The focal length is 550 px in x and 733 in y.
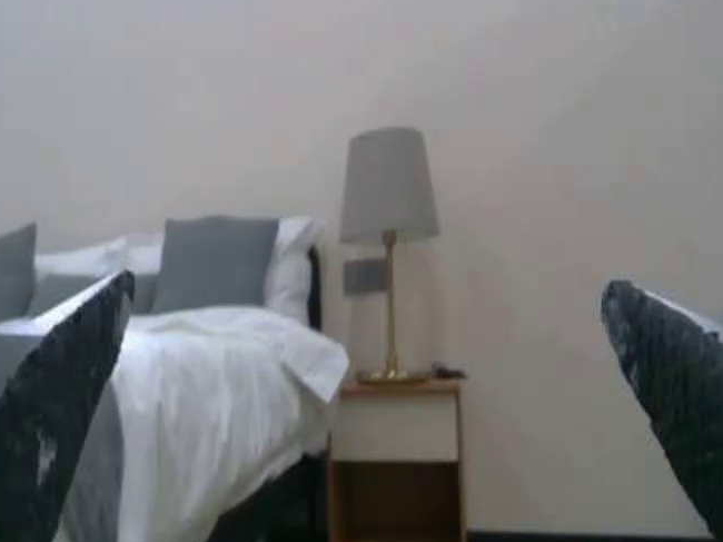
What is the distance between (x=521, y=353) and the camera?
180.6cm

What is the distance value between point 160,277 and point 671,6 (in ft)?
5.73

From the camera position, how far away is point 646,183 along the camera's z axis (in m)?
1.77

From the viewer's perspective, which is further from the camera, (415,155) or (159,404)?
(415,155)

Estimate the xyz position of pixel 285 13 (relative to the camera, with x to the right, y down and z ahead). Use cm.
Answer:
(-28.9, -72.3, 202.0)

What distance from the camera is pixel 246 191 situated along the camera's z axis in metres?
2.02

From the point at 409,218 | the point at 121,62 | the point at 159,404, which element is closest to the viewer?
the point at 159,404

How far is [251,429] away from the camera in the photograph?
3.383 ft

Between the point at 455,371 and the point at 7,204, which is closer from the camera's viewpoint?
the point at 455,371

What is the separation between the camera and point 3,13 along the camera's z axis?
89.04 inches

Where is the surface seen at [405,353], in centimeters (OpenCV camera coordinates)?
(14.8, 21.2, 187.4)

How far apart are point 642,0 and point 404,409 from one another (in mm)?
1250

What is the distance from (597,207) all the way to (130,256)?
62.47 inches

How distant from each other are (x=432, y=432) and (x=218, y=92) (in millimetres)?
1254

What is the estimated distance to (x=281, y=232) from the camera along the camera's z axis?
182.4 cm

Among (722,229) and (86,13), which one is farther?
(86,13)

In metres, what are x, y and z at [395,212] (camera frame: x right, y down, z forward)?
(0.095, -0.129, 1.584)

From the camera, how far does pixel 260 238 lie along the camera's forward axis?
66.95 inches

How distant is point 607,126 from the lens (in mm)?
1796

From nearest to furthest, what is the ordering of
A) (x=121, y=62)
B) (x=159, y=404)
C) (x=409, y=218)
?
(x=159, y=404), (x=409, y=218), (x=121, y=62)

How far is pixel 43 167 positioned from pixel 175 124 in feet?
2.05

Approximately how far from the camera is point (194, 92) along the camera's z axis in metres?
2.08

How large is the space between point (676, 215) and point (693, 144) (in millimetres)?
174
